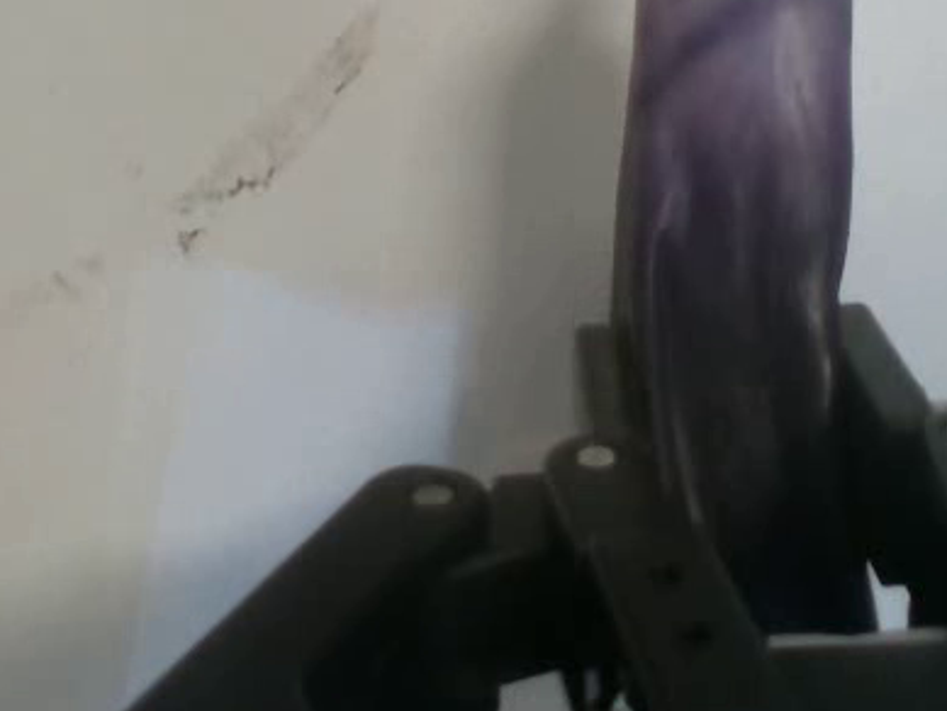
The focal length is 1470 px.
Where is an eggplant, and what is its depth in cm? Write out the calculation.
Pixel: (738, 181)
Edge pixels: (620, 195), (851, 187)
Size in pixels = √((851 − 620)² + (195 − 187)²) = 231 px
Actual size ≈ 2.6 cm
Depth = focal length × actual size / size in pixels = 1470 × 2.6 / 231 = 16.5 cm
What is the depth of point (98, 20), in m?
0.244
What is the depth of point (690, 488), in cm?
15.8
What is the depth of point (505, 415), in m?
0.242
